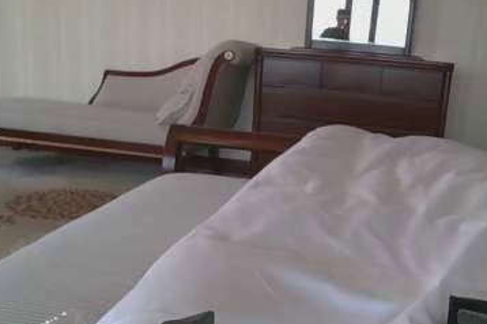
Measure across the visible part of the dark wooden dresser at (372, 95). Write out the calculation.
Physical size ~ 112.7 cm
Edge pixels: (256, 90), (448, 99)
Size in pixels = sqrt((448 - 256)**2 + (99 - 90)**2) = 192 px
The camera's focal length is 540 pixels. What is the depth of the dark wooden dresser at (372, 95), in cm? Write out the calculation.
Depth = focal length * physical size / size in pixels = 540 * 112.7 / 192 = 317.0 cm
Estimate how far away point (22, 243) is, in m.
2.215
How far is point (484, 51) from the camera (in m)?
3.453
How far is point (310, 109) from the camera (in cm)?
320.8
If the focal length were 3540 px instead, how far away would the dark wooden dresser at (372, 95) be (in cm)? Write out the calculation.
Depth = focal length * physical size / size in pixels = 3540 * 112.7 / 192 = 2077.9 cm
